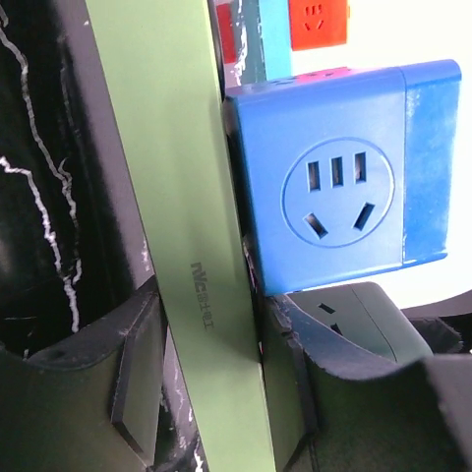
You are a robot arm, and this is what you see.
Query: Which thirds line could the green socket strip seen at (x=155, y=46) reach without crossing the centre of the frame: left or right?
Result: Left
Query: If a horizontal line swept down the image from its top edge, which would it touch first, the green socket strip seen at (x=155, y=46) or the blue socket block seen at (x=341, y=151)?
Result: The green socket strip
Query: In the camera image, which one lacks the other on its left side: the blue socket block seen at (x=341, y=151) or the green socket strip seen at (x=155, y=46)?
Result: The green socket strip
